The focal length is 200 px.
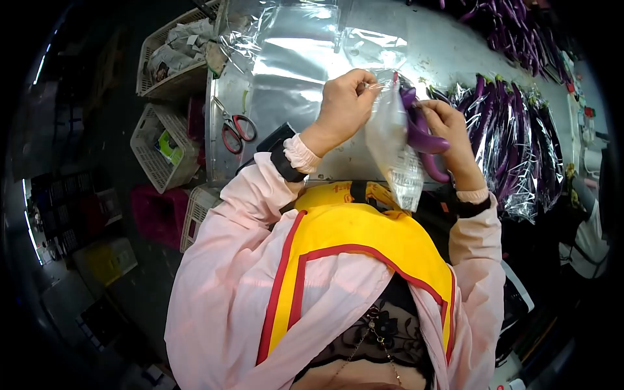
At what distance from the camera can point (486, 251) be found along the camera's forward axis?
0.743ft

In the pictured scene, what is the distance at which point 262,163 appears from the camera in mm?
279

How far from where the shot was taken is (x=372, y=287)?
0.160 m

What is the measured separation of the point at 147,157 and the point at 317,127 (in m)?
1.907

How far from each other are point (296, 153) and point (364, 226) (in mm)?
131

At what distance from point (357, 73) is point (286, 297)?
0.938 ft

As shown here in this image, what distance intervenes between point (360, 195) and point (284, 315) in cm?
27.7

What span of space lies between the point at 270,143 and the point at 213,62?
1.324 feet

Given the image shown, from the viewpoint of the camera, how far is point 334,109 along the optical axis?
0.248 m

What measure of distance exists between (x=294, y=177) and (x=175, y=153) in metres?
1.791

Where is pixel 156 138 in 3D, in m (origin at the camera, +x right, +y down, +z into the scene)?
(-1.474, -0.532, 1.416)

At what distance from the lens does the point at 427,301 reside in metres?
0.159

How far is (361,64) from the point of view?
0.445m

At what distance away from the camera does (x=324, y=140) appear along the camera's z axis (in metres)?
0.262

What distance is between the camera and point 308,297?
0.531 feet

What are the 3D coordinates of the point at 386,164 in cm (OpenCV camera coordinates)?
(10.3, -4.1, 26.2)

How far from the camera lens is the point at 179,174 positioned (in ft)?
4.170

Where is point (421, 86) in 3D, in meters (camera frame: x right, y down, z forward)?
(0.313, -0.306, 0.448)
